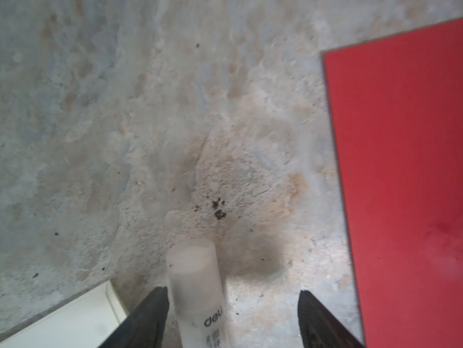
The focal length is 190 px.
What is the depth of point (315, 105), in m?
0.105
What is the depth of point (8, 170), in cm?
10.8
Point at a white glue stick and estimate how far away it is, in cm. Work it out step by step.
Location: (198, 326)
Edge pixels: (172, 300), (222, 291)
Apparent size = sqrt((222 - 172)^2 + (300 - 291)^2) = 51 px
Actual size: about 2.4 cm
Depth = focal length * actual size / apparent size = 190 * 2.4 / 51 = 8.9 cm
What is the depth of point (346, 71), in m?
0.102
